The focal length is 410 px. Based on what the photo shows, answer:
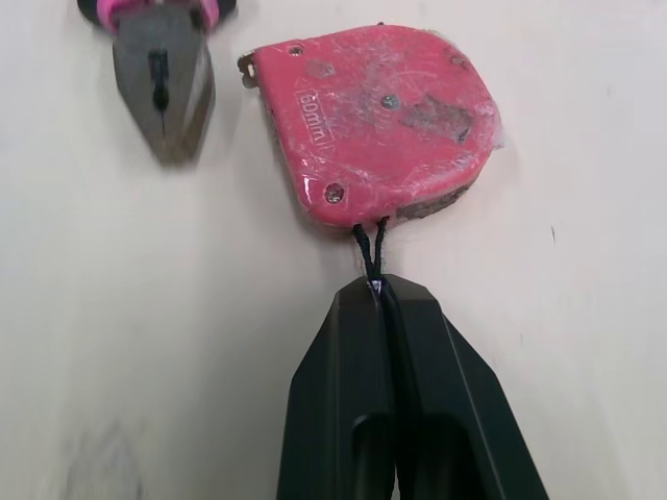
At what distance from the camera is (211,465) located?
84mm

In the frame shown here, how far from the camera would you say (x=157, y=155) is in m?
0.112

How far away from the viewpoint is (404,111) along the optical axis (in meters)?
0.106

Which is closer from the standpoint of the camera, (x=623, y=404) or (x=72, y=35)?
(x=623, y=404)

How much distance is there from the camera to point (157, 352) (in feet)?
0.308

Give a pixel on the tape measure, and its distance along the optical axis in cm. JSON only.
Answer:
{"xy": [381, 131], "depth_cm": 10.2}

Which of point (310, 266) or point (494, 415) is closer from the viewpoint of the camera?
point (494, 415)

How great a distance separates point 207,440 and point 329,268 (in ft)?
0.155

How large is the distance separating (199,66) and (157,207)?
4.3cm

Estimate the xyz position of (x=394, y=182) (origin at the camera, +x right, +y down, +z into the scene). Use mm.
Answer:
(14, -16, 96)

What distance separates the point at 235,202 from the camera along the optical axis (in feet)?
0.362

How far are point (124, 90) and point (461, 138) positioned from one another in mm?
92

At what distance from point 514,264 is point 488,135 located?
0.034 m

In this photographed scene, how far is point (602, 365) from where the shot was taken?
3.75 inches

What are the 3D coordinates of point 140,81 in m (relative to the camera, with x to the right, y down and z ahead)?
(-0.054, -0.046, 0.112)

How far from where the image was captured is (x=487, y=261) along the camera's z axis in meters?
0.106

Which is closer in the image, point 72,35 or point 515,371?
point 515,371

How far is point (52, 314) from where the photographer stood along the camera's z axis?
0.096 m
